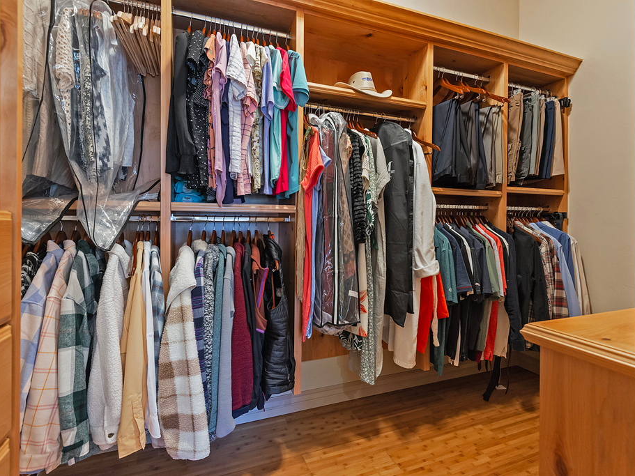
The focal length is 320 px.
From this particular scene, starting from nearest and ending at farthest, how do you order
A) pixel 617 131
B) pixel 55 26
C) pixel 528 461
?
pixel 55 26
pixel 528 461
pixel 617 131

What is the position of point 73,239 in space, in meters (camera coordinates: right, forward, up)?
(-1.04, 1.40, -0.01)

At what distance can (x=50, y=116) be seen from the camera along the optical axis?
1226 mm

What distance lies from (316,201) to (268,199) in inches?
17.3

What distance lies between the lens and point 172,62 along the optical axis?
1.43 metres

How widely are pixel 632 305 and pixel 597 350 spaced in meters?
2.14

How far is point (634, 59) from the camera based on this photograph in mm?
1910

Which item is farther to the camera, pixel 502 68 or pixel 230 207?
pixel 502 68

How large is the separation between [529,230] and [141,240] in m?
2.29

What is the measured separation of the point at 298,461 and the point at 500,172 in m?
2.04

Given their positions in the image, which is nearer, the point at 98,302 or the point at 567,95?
the point at 98,302

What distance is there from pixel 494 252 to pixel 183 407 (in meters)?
1.79

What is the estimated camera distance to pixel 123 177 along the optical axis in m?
1.49

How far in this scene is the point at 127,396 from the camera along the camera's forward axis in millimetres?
1259

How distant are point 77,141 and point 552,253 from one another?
2.57 metres

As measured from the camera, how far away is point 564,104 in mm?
2259

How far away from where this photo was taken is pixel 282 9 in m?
1.57

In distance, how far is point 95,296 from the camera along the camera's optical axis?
4.30ft

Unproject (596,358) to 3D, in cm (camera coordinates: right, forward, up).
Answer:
(46, 51, -20)

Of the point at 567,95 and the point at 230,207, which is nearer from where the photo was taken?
the point at 230,207

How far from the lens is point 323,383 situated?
210cm

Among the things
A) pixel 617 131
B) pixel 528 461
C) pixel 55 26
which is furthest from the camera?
pixel 617 131

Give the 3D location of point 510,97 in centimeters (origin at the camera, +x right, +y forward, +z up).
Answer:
(137, 220, 100)
